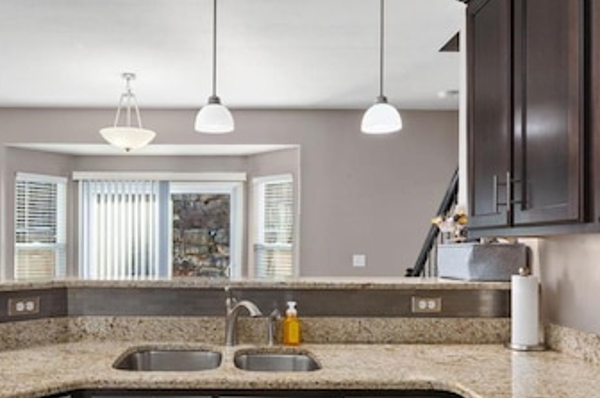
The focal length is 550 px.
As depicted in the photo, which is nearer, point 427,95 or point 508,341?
point 508,341

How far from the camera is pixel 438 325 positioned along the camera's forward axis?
244 centimetres

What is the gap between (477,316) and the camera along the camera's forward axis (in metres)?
2.47

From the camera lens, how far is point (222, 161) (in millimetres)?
6344

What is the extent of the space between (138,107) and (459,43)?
3283 mm

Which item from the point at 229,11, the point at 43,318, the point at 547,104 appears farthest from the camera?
the point at 229,11

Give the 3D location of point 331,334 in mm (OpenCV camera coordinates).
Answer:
(131, 601, 2393)

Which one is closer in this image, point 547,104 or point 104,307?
point 547,104

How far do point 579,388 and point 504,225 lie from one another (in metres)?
0.62

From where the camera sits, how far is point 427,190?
5.91m

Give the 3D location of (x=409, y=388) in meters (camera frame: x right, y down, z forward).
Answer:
(0.35, 0.62, 1.79)

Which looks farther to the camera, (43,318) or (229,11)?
(229,11)

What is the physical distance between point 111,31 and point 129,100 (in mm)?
1688

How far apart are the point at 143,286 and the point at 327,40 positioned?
2.36 metres

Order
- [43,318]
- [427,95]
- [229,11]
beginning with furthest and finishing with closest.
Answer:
[427,95] > [229,11] > [43,318]

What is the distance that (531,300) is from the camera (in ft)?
7.45

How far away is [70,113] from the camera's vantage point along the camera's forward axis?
5.64 metres

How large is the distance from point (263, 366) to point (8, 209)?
14.8 feet

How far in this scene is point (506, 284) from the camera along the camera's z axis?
2498 millimetres

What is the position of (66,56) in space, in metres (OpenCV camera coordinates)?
(-1.79, -1.09, 4.14)

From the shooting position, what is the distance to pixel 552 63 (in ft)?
6.04

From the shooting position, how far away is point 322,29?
3.76m

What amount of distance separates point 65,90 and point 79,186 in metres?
1.60
